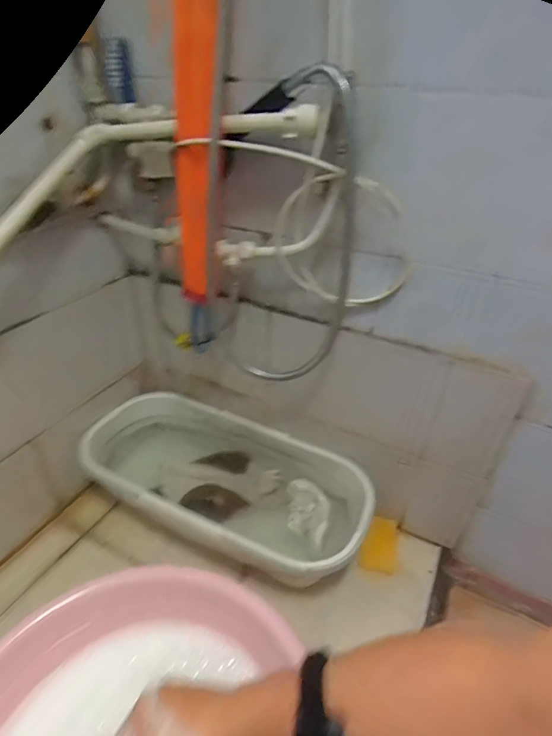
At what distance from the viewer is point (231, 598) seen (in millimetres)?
556

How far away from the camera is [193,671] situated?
0.545 m

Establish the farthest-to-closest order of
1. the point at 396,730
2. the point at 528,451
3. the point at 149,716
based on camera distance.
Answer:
the point at 528,451, the point at 149,716, the point at 396,730

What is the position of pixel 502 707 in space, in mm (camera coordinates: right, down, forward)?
(128, 191, 244)

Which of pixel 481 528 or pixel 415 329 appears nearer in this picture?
pixel 415 329

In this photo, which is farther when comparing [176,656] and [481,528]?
[481,528]

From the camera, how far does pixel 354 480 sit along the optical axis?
807mm

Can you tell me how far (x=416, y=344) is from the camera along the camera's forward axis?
652 mm

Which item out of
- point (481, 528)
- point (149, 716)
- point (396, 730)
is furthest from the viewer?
point (481, 528)

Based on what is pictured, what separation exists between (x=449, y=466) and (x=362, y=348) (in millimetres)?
249

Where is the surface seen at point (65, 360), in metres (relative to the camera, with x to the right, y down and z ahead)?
(-0.367, -0.013, 0.755)

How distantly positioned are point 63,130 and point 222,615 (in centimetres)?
78.0

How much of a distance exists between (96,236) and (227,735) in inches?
28.05

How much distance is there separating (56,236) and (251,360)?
369 millimetres

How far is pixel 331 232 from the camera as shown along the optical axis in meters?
0.573

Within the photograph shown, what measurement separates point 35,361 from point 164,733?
56.8 centimetres

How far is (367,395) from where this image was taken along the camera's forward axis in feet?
2.436

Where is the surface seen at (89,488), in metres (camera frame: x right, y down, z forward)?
(-0.369, 0.240, 0.860)

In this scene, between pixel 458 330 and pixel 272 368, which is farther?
pixel 272 368

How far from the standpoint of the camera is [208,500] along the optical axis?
0.790m

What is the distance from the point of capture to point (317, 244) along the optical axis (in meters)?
0.604

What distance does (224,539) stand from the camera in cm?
66.8

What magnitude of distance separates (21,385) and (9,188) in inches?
11.82
